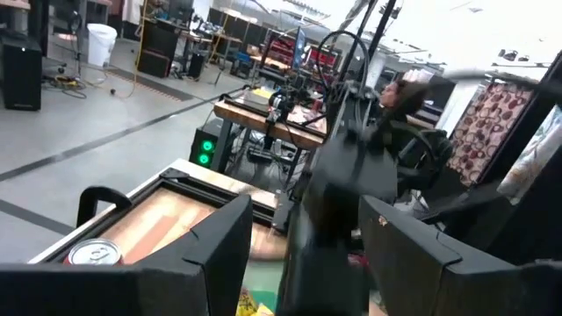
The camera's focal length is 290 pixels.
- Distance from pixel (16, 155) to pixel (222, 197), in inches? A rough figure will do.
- 86 in
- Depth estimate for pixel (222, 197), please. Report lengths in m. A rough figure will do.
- 0.78 m
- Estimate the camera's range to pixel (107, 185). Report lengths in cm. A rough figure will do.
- 209 cm
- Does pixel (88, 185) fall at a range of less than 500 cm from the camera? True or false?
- true
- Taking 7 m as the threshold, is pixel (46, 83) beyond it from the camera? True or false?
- false
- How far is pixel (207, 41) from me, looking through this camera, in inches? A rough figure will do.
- 213 in
